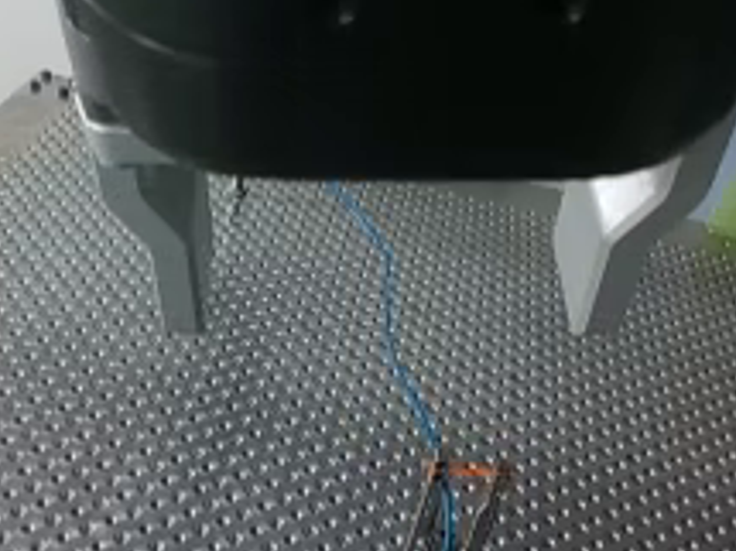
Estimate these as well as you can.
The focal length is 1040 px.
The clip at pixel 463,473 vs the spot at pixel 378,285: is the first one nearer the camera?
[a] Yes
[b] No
[a]

